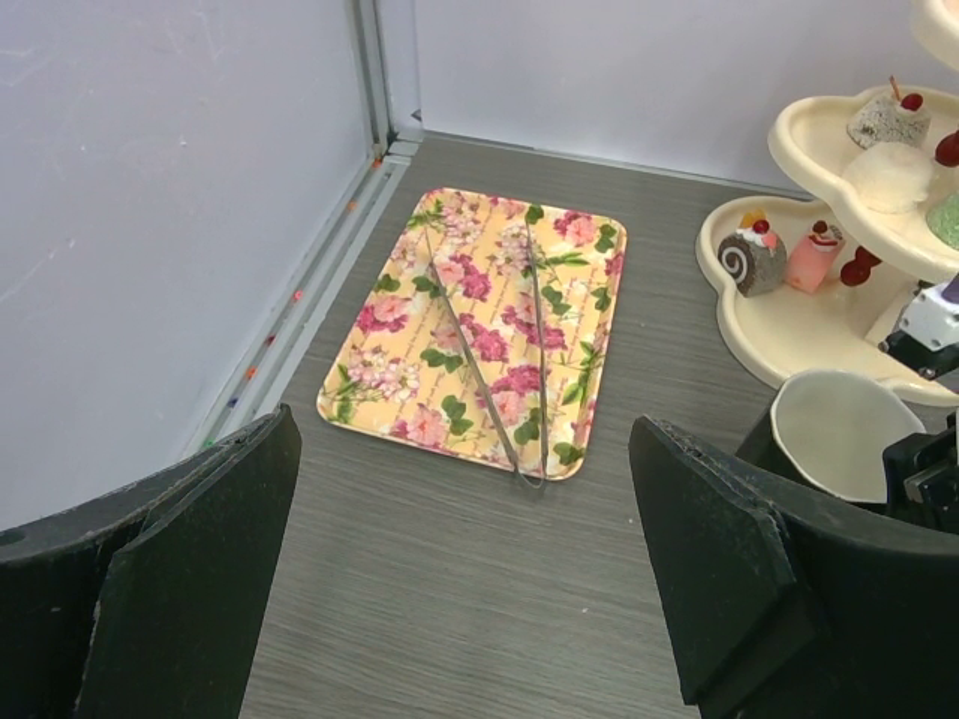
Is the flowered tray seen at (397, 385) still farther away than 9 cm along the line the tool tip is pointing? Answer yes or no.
yes
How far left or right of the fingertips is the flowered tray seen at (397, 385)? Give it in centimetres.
left 6.3
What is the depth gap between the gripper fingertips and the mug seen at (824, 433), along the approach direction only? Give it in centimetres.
10.9
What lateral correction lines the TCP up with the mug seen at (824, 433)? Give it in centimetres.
right 21.2
